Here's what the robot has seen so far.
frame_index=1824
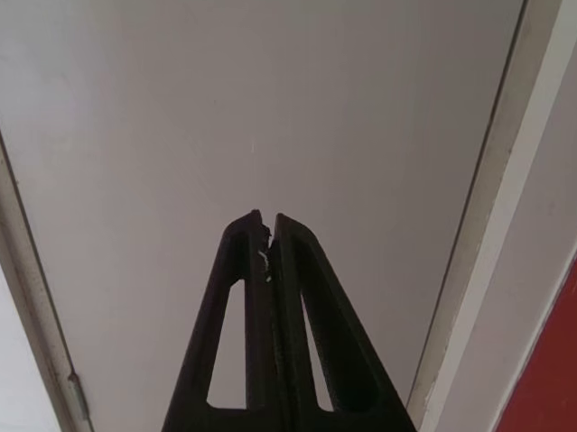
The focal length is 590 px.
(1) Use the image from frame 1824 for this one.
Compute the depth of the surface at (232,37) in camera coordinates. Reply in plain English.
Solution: The range from the camera to the surface at (232,37) is 550 mm.
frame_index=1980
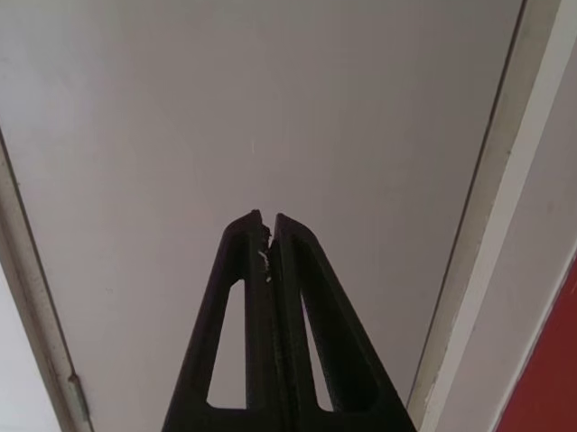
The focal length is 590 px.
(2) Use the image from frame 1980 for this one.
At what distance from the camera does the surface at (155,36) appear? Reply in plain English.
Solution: The surface at (155,36) appears at a camera distance of 543 mm.
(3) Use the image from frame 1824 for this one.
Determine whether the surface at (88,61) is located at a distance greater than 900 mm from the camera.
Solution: no
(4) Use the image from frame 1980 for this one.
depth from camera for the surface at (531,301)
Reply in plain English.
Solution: Judging by eye, the surface at (531,301) is 755 mm from the camera.
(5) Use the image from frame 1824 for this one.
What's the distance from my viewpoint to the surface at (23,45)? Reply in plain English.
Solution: The camera's distance to the surface at (23,45) comes out to 528 mm.
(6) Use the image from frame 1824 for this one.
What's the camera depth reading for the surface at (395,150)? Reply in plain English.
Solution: The camera's distance to the surface at (395,150) comes out to 645 mm.
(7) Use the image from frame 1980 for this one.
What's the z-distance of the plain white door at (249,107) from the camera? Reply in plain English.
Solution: From where the picture was taken, the plain white door at (249,107) is about 596 mm away.
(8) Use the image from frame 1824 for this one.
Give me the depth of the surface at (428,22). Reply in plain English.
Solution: The surface at (428,22) has a depth from the camera of 569 mm.
